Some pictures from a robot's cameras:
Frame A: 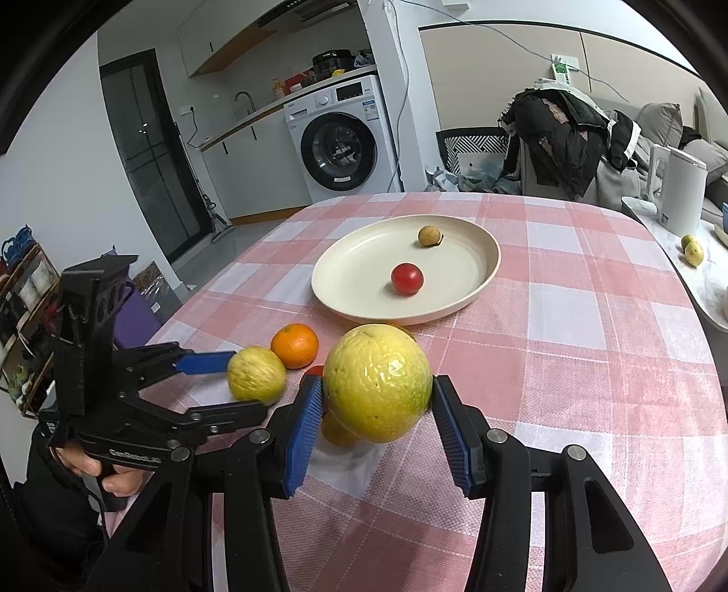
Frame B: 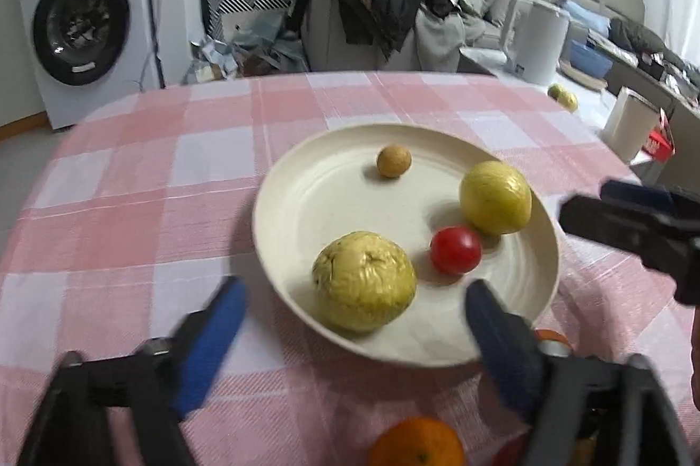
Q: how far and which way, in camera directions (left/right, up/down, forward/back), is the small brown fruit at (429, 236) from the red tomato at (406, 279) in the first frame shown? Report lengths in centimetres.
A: right 3 / up 6 / forward 6
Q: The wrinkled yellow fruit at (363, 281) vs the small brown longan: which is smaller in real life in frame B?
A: small brown longan
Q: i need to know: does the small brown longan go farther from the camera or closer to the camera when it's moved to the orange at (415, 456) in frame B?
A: closer
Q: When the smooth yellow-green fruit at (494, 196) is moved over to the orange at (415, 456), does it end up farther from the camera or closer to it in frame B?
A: closer
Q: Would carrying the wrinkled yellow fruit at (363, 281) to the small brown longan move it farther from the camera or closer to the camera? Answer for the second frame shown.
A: farther
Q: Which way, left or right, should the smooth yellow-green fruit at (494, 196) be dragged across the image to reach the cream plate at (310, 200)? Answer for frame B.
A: left
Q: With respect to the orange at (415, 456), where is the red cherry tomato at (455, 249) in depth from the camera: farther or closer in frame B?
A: farther
